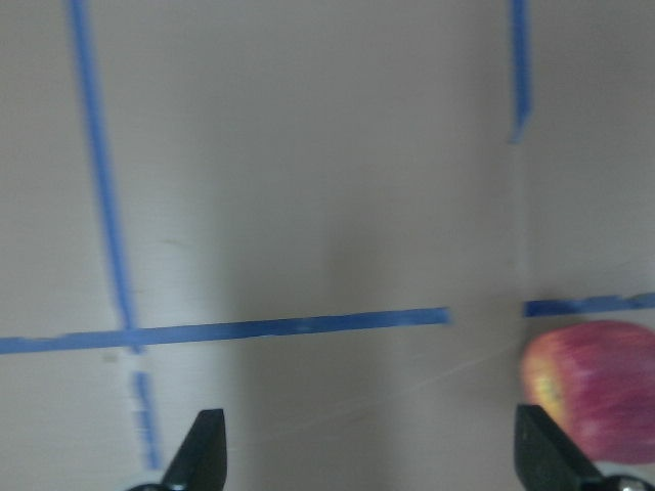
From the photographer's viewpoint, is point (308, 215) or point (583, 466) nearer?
point (583, 466)

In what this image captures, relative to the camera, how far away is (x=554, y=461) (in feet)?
0.390

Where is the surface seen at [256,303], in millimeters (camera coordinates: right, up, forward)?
(-44, -34, 286)

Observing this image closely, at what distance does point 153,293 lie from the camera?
0.931 feet

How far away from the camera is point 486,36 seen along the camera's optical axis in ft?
0.882

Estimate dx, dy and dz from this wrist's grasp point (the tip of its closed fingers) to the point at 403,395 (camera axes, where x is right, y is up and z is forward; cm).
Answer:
(3.3, -3.5, 13.5)

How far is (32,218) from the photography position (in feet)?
0.909

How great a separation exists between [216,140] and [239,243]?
0.201 feet

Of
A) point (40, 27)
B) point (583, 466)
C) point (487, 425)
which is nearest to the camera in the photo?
point (583, 466)

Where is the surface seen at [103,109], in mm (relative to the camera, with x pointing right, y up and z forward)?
(-129, 78, 270)

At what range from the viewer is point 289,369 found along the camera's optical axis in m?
0.292

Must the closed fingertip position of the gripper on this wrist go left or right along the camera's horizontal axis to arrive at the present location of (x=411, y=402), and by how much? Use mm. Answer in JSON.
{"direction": "right", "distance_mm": 38}

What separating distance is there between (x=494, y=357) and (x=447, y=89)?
0.164 m

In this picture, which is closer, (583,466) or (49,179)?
(583,466)

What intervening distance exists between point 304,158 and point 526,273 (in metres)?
0.150

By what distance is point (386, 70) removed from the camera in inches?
10.63

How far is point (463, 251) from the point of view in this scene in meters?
0.284

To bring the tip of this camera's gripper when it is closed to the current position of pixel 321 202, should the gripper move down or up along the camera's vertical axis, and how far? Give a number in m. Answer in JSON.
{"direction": "up", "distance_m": 0.084}

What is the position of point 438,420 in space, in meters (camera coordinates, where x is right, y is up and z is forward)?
(0.068, -0.109, 0.298)

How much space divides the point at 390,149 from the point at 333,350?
0.125m

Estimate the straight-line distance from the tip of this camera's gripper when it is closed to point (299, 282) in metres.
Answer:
0.133

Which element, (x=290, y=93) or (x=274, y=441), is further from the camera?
(x=274, y=441)

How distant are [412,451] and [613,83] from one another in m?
0.252

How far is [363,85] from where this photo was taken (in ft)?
0.889

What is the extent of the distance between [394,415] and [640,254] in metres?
0.179

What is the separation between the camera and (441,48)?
26.9 centimetres

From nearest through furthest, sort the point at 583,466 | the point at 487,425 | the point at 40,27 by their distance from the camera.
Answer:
the point at 583,466 < the point at 40,27 < the point at 487,425
